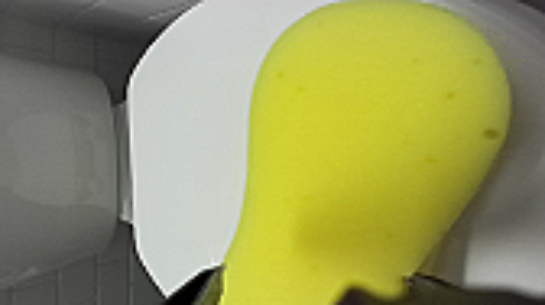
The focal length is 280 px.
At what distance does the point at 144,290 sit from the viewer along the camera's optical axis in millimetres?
784

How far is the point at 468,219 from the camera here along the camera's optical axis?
14.2 centimetres

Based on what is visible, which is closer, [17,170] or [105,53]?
[17,170]

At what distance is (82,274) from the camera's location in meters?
0.654

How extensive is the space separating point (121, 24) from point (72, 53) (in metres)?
0.142

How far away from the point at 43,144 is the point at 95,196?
0.095 m

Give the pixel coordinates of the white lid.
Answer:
(193, 147)

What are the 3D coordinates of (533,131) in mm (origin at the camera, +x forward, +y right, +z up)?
(125, 119, 10)

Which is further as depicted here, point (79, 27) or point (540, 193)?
point (79, 27)

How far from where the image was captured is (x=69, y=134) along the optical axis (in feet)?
1.277

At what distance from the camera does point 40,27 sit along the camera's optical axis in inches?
21.41

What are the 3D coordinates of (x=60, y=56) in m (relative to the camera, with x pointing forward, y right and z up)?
(0.573, -0.417, 0.200)

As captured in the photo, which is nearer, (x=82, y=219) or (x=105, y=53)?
(x=82, y=219)

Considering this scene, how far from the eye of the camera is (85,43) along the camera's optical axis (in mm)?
600

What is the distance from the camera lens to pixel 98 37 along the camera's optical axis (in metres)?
0.614

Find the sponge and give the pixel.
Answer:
[374, 154]

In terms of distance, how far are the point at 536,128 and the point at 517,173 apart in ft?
0.072

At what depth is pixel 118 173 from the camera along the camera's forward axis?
0.424 meters

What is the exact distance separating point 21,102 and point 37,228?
0.167m
